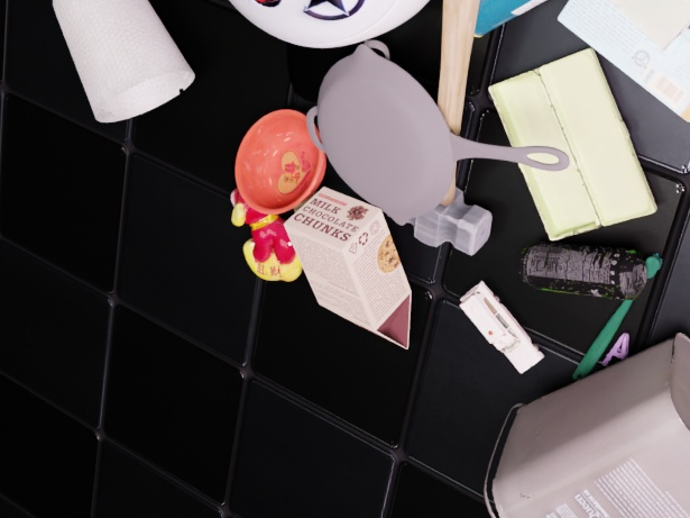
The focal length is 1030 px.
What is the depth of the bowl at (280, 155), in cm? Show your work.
Opposite edges: (280, 109), (280, 214)
Actual size: about 12.8 cm
Apparent size = 214 - 109 = 105 px
Distance = focal length * actual size / apparent size = 1030 * 12.8 / 105 = 125.6 cm
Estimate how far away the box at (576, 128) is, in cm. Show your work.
Opposite edges: (543, 65), (609, 226)
Actual size: about 18.7 cm
Apparent size = sqrt((609 - 543)^2 + (226 - 65)^2) = 174 px
Distance = focal length * actual size / apparent size = 1030 * 18.7 / 174 = 110.7 cm
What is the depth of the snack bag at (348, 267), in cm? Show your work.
Opposite edges: (335, 190), (403, 349)
Actual size: about 20.6 cm
Apparent size = sqrt((403 - 335)^2 + (349 - 190)^2) = 173 px
Distance = focal length * actual size / apparent size = 1030 * 20.6 / 173 = 122.6 cm
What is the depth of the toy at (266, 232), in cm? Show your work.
Opposite edges: (237, 192), (273, 281)
Actual size: about 12.2 cm
Apparent size = sqrt((273 - 237)^2 + (281 - 192)^2) = 96 px
Distance = focal length * actual size / apparent size = 1030 * 12.2 / 96 = 130.9 cm
